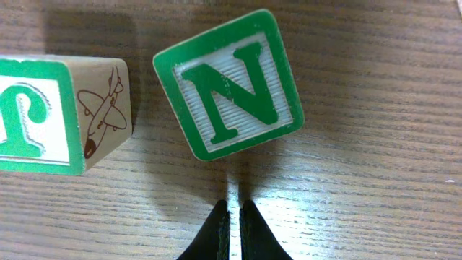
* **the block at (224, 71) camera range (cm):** 6
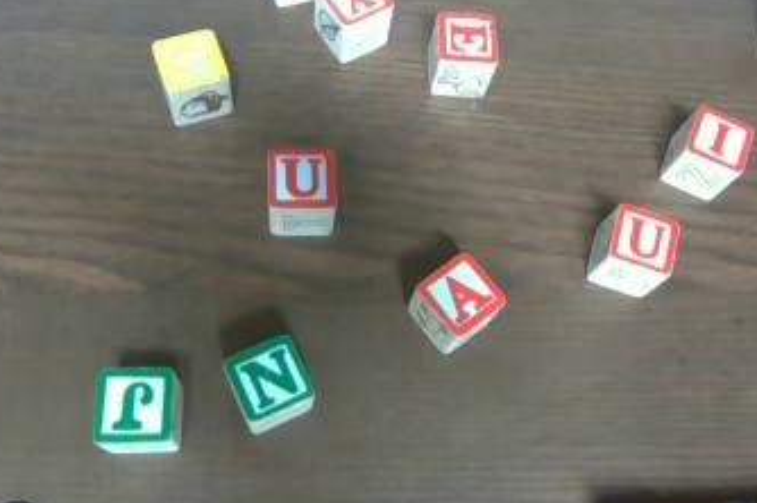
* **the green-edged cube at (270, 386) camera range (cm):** 30
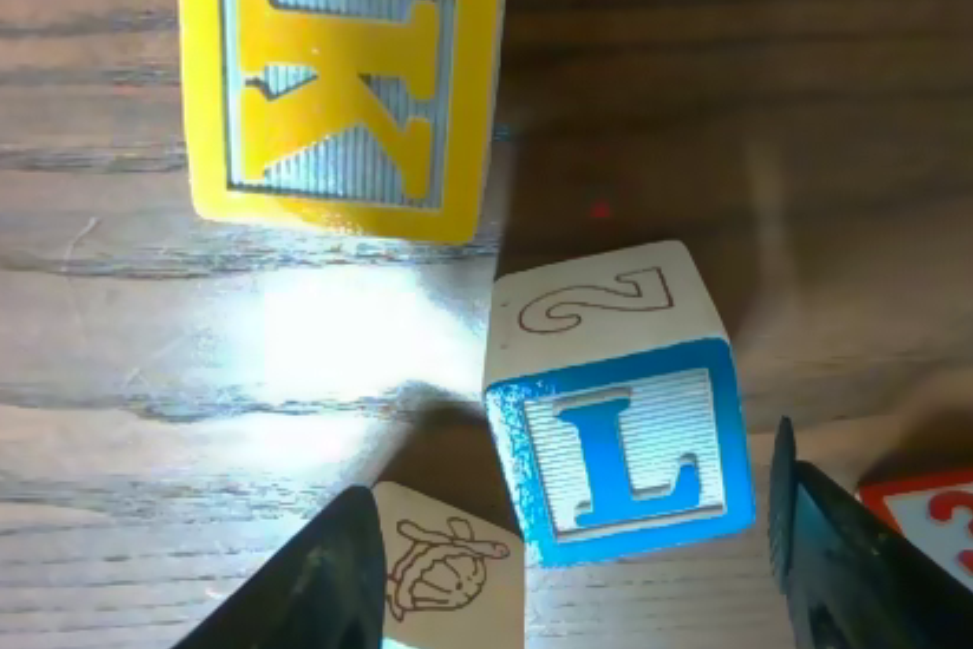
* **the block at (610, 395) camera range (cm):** 9
